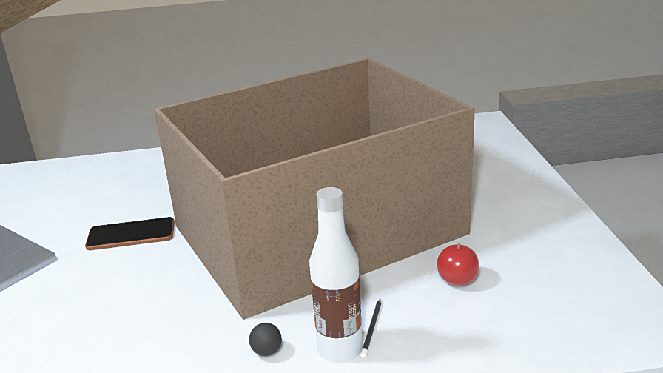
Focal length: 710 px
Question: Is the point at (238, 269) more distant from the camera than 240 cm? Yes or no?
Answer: No

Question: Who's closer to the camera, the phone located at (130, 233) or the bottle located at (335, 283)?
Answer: The bottle

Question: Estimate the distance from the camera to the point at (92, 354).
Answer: Approx. 94.6 cm

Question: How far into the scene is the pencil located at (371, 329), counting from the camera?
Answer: Approx. 94.7 cm

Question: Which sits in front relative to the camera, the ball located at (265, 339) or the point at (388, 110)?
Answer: The ball located at (265, 339)

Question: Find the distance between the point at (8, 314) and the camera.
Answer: Approx. 103.6 cm

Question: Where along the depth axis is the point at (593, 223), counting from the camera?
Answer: Approx. 116.0 cm

